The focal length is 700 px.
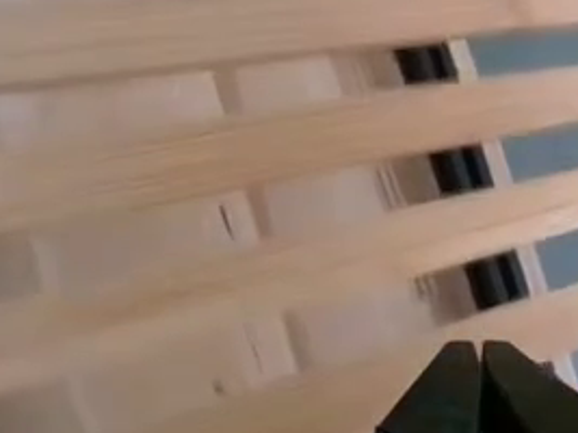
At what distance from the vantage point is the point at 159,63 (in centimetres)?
14.7

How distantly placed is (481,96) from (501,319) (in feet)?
0.177

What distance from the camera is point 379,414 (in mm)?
137

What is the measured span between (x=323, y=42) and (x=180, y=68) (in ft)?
0.104

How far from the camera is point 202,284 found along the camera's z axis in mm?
136

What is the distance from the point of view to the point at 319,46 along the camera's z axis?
6.21 inches

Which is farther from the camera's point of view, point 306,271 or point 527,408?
point 306,271

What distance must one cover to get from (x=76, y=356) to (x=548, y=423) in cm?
8.5

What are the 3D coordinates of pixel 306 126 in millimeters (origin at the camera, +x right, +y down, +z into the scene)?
(4, -19, 150)

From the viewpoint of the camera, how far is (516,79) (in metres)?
0.169

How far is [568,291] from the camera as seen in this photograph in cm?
15.7

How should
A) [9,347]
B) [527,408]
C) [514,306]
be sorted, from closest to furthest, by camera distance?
[527,408] → [9,347] → [514,306]

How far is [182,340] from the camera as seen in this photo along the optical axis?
0.435ft

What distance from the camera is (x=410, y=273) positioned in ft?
0.483

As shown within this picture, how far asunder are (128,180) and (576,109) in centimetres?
11.0

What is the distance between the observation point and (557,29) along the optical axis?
181 millimetres

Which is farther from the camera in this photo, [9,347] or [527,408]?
[9,347]

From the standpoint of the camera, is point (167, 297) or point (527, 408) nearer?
point (527, 408)

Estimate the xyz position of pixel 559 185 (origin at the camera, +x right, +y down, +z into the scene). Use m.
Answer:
(0.066, -0.008, 0.164)

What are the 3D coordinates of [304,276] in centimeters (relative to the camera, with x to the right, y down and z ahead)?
(0.3, 1.2, 14.1)

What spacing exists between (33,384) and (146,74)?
6.2cm

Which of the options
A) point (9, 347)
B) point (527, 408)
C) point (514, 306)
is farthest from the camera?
point (514, 306)

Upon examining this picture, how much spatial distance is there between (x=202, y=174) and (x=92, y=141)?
0.020 m
